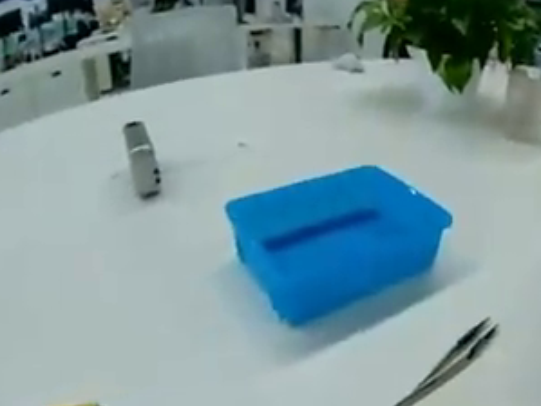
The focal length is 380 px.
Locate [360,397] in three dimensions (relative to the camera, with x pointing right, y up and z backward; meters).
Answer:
(0.057, -0.129, -0.224)

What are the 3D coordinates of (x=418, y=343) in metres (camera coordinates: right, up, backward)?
(0.110, -0.106, -0.258)

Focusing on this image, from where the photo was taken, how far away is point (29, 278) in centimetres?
35.0

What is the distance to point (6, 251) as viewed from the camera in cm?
39.5

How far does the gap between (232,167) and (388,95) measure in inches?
19.12

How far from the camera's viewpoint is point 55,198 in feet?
1.63

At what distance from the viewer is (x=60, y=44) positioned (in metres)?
4.12

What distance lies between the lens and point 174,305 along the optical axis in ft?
1.03

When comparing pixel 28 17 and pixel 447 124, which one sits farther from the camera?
pixel 28 17

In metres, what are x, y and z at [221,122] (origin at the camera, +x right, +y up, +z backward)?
(-0.093, 0.150, -0.699)

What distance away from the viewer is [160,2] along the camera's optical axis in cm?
447.3

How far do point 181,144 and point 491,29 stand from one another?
59.6 centimetres

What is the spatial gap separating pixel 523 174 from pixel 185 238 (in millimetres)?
482

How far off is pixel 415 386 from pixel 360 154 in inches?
14.88

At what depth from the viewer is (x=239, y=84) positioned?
0.96m

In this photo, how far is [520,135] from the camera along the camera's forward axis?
608 mm

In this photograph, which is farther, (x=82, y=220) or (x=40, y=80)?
(x=40, y=80)

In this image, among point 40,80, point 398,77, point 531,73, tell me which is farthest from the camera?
point 40,80

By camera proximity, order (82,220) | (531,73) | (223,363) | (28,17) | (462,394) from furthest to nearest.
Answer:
(28,17), (531,73), (82,220), (223,363), (462,394)

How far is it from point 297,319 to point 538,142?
24.36 inches

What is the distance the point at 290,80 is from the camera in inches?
37.84

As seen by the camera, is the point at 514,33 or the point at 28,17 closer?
the point at 514,33

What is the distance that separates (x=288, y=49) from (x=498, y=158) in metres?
3.58
